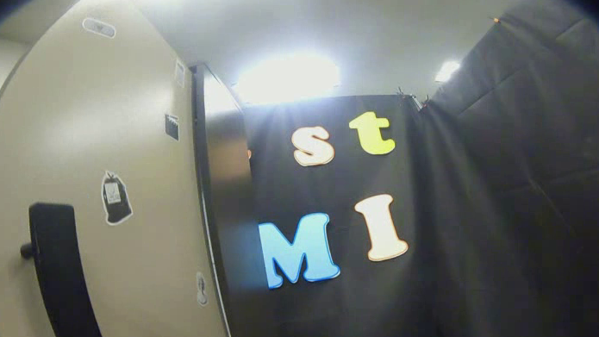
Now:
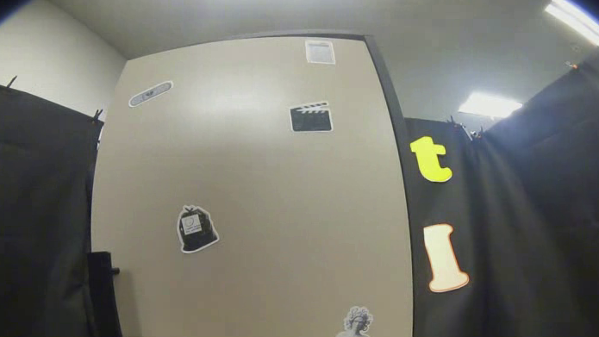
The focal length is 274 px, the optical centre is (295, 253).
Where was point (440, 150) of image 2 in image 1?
[383, 123]
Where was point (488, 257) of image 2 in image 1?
[433, 225]
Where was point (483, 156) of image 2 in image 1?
[428, 123]
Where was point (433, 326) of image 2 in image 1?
[371, 296]
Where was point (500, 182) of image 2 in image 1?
[444, 148]
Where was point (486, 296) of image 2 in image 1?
[433, 264]
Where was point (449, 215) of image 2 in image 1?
[391, 186]
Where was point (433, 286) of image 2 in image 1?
[372, 255]
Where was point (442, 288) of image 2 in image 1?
[380, 257]
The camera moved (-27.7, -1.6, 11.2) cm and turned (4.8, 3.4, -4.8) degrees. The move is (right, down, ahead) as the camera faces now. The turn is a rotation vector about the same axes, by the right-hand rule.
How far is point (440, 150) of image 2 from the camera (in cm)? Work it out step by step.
Same point in image 1: (383, 123)
Lens distortion: too large to triangulate
Depth ≈ 107.3 cm
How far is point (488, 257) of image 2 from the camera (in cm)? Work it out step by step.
Same point in image 1: (433, 225)
Lens distortion: too large to triangulate
Depth ≈ 86.9 cm
